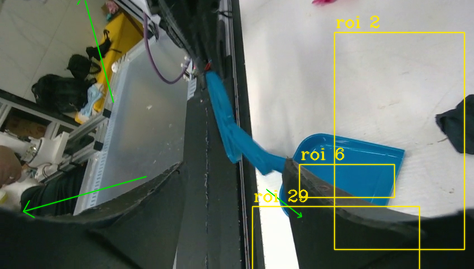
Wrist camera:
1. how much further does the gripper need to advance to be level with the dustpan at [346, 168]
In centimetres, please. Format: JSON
{"answer_cm": 7.3}
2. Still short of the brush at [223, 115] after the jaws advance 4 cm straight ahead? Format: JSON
{"answer": true}
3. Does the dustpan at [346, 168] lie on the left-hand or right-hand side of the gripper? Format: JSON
{"answer": "right"}
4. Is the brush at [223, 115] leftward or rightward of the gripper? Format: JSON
{"answer": "left"}
